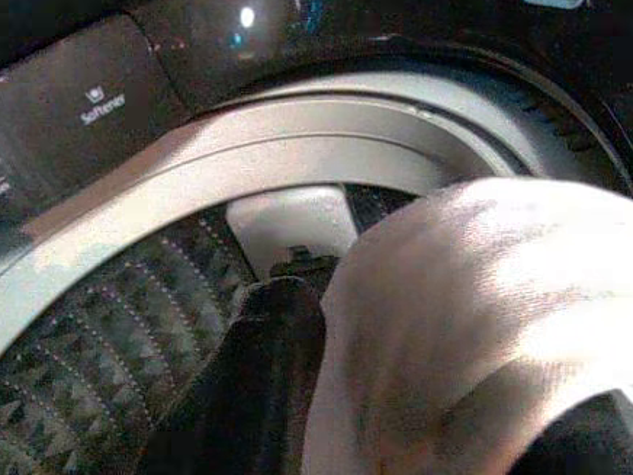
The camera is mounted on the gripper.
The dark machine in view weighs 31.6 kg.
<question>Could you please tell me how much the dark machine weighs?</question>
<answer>31.6 kg</answer>
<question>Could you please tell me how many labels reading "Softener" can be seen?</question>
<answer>There is one label reading "Softener".</answer>
<question>At what distance from the camera does the spot at pixel <145, 188> appear? Reply in plain English.</question>
<answer>That's 379 mm.</answer>
<question>Is the separation between the white cloth at <523, 318> and the camera under 40 mm? Answer yes or no.</question>
<answer>No.</answer>
<question>What's the depth of the spot at pixel <244, 390> in this frame? Reply in plain English.</question>
<answer>67 mm, roughly.</answer>
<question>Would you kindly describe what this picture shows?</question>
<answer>A dark gripper and a piece of white fabric are seen close up at the opening of a top-loading washing machine with a patterned metal drum.</answer>
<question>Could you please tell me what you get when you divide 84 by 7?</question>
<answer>84 divided by 7 is 12.</answer>
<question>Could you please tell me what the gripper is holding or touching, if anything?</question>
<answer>A white cloth</answer>
